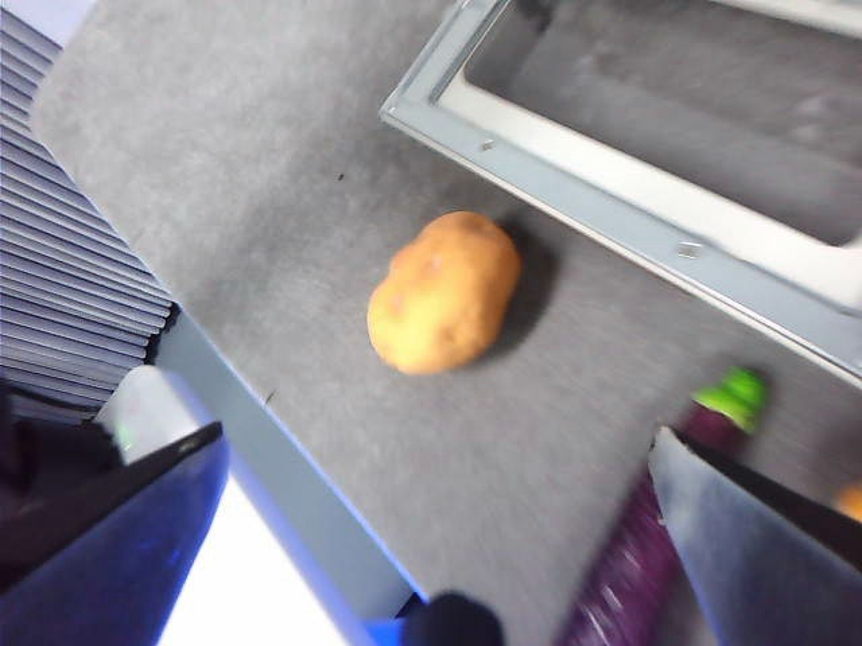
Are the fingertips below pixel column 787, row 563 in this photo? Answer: No.
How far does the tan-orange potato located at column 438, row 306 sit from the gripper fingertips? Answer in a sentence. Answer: The tan-orange potato located at column 438, row 306 lies roughly 0.171 m from the fingertips.
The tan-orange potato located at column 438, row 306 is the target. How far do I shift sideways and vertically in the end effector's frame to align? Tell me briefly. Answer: Move the gripper 0.001 m left and 0.030 m down.
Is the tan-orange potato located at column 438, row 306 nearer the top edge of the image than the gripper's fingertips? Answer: Yes.
